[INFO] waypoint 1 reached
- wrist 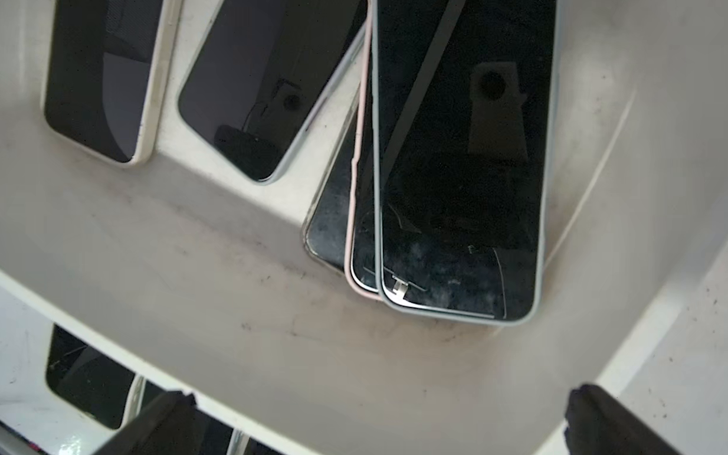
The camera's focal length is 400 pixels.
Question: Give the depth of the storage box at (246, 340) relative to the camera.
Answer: Approximately 20.9 centimeters.

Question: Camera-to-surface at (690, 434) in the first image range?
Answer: Approximately 20.9 centimeters.

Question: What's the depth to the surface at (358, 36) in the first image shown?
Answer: Approximately 18.6 centimeters.

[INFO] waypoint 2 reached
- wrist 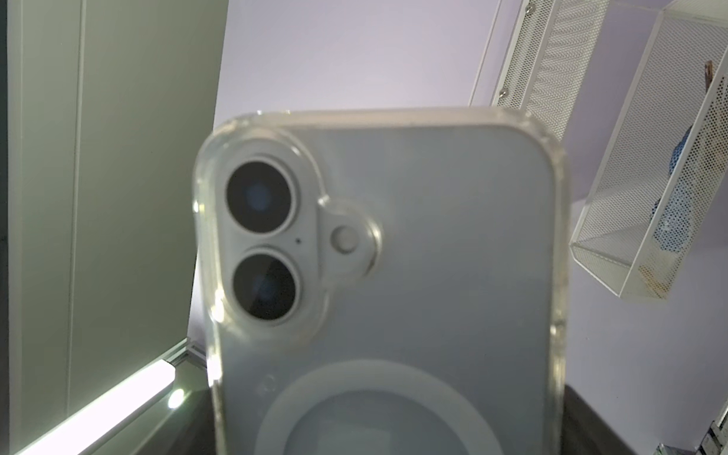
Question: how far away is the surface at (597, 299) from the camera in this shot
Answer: Approximately 62.6 centimeters.

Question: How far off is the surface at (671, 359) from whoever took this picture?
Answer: Approximately 60.6 centimeters.

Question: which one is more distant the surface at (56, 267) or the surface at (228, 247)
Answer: The surface at (56, 267).

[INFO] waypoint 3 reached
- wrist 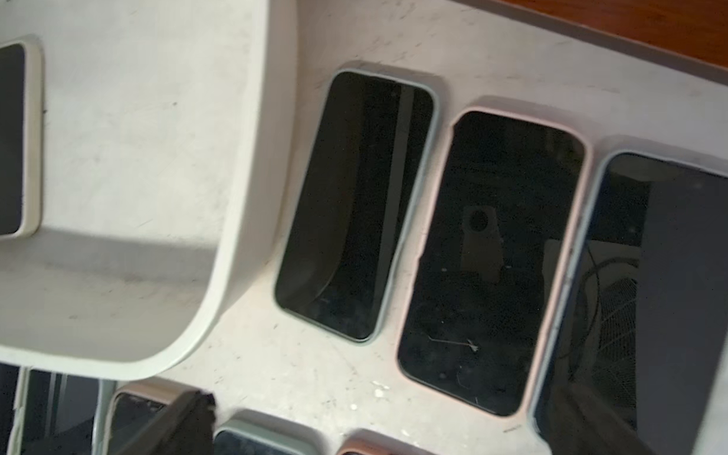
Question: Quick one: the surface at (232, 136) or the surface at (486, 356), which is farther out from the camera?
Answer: The surface at (232, 136).

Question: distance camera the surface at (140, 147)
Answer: Approximately 29.8 centimeters.

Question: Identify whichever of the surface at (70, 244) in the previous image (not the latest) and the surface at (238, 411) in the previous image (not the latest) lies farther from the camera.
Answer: The surface at (70, 244) in the previous image (not the latest).

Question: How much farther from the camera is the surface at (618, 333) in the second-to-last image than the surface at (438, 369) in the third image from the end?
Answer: 41.5 centimeters.

